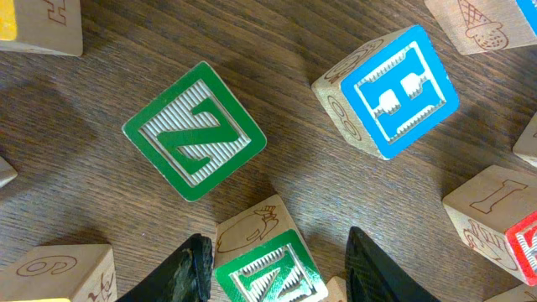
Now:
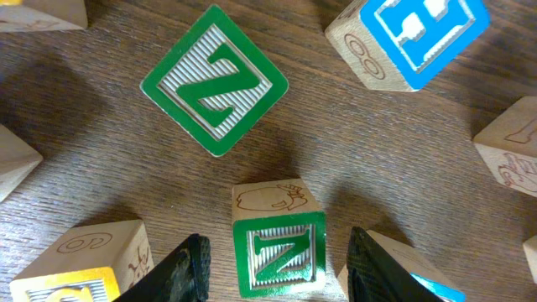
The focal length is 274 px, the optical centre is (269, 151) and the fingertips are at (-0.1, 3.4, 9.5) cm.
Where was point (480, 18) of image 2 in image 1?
[450, 100]
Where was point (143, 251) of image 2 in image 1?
[107, 277]
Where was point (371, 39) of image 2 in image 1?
[349, 108]
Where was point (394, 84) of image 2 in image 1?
[369, 148]
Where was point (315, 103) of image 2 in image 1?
[296, 151]
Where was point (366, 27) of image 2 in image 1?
[345, 97]
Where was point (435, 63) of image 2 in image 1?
[408, 136]
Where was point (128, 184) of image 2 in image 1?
[102, 209]
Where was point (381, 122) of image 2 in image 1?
[357, 174]
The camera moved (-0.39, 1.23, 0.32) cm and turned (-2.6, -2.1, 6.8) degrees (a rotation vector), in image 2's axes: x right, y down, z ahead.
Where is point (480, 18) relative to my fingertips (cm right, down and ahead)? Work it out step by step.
In image 1: (450, 100)
Lens distortion: small
With the camera's turn undone = (450, 100) rotated by (2.6, 2.1, -6.8) degrees = (459, 63)
Parallax in y = 63 − 18 = 45 px
Pixels from centre = 63 − 151 = -88 px
Depth = (focal length × move down − pixels from centre × move ahead) / parallax = (274 × 1.23 − (-88) × 0.32) / 45 = (337.02 − (-28.16)) / 45 = 365.18 / 45 = 8.1 cm
Right of the camera ≈ 6.4 cm
Down from the camera ≈ -4.0 cm
From the fingertips = (right, down, depth) − fingertips = (6.4, -4.0, 8.1) − (-0.1, 3.4, 9.5) = (6.5, -7.4, -1.4) cm
Would the fingertips close on that exact spot? no
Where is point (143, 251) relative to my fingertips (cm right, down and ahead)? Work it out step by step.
In image 1: (107, 277)
Lens distortion: small
With the camera's turn undone = (107, 277) rotated by (2.6, 2.1, -6.8) degrees = (138, 277)
Parallax in y = 277 − 251 = 26 px
Pixels from centre = 277 − 151 = 126 px
Depth = (focal length × move down − pixels from centre × move ahead) / parallax = (274 × 1.23 − 126 × 0.32) / 26 = (337.02 − 40.32) / 26 = 296.7 / 26 = 11.4 cm
Right of the camera = (x − centre x) × depth / focal length = (143 − 269) × 11.4 / 274 = -5.2 cm
Down from the camera = (y − centre y) × depth / focal length = (251 − 151) × 11.4 / 274 = 4.2 cm
From the fingertips = (right, down, depth) − fingertips = (-5.2, 4.2, 11.4) − (-0.1, 3.4, 9.5) = (-5.1, 0.8, 1.9) cm
Would the fingertips close on that exact spot? no
